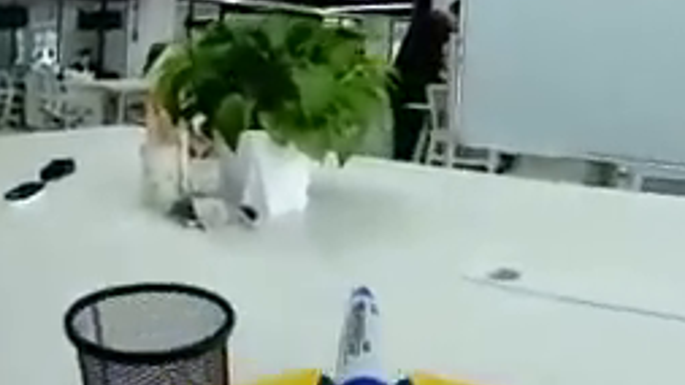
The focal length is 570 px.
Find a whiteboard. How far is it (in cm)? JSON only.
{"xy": [591, 28], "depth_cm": 131.5}
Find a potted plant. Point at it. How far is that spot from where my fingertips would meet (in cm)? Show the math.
Where the fingertips would meet: at (389, 353), depth ~ 12.8 cm
Potted plant: at (285, 93), depth ~ 77.5 cm
Forward = object depth - fingertip depth = 77.5 - 12.8 = 64.7 cm
Right of the fingertips ~ -8.8 cm
Down from the fingertips ~ -9.2 cm
Distance = sqrt(forward**2 + right**2 + down**2) = sqrt(64.7**2 + (-8.8)**2 + (-9.2)**2) = 65.9 cm
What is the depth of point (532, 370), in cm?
39.5
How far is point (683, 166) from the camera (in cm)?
118.8
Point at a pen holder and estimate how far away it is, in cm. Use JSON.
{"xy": [142, 367], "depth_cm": 22.7}
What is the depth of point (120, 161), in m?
1.288
